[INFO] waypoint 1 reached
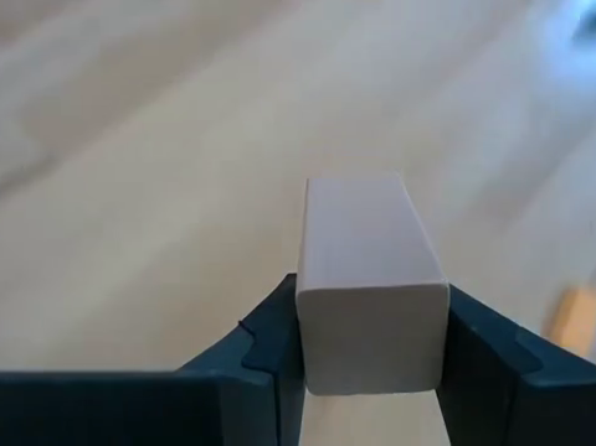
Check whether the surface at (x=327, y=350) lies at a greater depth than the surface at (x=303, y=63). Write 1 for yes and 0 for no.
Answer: 0
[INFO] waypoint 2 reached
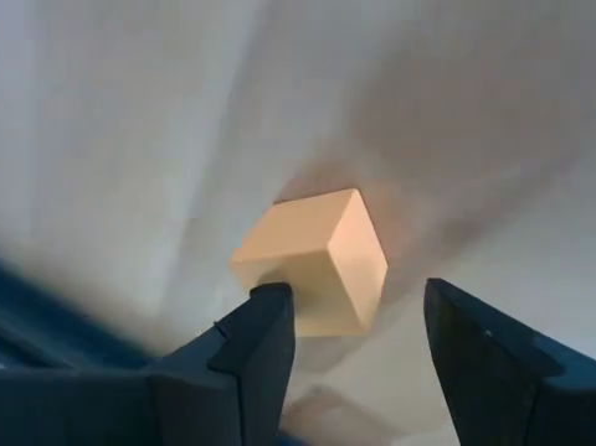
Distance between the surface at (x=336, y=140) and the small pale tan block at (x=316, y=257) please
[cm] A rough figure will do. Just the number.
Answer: 3
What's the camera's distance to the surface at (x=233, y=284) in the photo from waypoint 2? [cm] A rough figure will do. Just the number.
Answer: 15
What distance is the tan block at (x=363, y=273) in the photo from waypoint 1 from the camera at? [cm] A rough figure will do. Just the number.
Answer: 8
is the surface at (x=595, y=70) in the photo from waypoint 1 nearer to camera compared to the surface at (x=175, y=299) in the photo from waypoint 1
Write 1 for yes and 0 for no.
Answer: 0
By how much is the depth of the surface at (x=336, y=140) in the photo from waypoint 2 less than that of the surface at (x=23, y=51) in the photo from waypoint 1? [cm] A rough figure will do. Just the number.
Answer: 21
